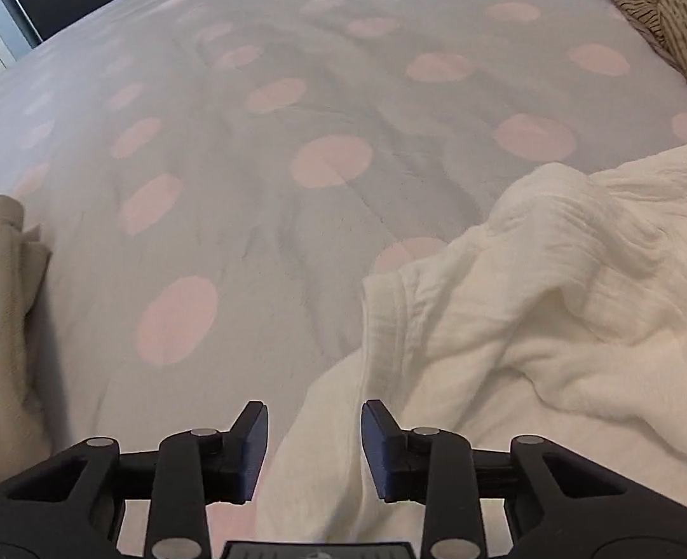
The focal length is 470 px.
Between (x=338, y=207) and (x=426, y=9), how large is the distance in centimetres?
36.6

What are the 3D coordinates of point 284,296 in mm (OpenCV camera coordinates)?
(-39, 11, 315)

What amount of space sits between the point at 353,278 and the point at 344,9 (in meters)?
0.45

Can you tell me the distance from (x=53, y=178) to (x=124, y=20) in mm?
552

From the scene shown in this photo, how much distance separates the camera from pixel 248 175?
1.297 feet

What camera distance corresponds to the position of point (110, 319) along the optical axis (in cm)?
33.4

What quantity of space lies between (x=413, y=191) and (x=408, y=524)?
232 millimetres

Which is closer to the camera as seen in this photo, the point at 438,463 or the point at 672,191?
the point at 438,463

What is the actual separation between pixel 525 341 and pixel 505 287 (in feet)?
0.11

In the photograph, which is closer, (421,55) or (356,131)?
(356,131)

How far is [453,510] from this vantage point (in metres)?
0.07

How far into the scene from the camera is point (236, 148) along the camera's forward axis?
424mm

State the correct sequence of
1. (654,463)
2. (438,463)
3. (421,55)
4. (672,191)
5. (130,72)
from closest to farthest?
(438,463) < (654,463) < (672,191) < (421,55) < (130,72)

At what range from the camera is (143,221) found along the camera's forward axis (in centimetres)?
39.2

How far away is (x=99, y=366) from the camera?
310 millimetres

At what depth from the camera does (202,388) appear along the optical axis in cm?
28.5

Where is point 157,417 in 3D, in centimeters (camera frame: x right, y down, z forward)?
(-11.9, 8.8, 27.8)

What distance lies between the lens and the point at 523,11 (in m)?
0.50

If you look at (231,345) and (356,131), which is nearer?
(231,345)

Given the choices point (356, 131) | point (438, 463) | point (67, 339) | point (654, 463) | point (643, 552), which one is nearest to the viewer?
point (643, 552)

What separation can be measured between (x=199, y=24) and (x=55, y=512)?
776 mm

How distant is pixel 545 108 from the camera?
14.91 inches

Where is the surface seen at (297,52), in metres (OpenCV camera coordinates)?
(-0.052, -0.271, 0.518)
